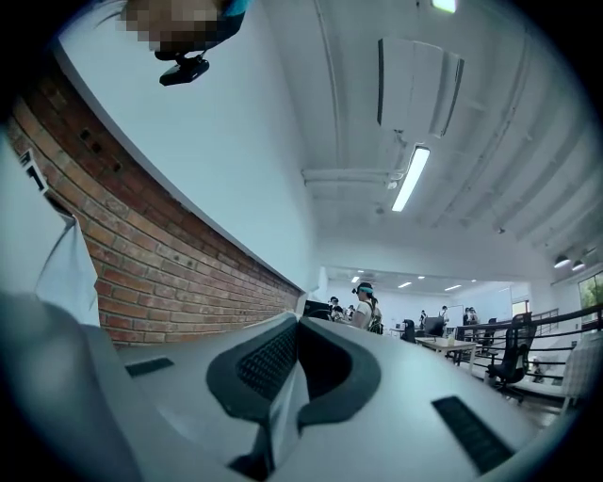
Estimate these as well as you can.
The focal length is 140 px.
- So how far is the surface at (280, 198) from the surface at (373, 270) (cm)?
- Close to 248.9 cm.
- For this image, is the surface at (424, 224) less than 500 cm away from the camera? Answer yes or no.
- Yes
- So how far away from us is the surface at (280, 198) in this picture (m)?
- Somewhere near 1.269 m.
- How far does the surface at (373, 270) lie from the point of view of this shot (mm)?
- About 2790 mm from the camera.
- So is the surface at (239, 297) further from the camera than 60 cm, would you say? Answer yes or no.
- Yes
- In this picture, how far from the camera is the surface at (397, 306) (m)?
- It's 4.075 m away.
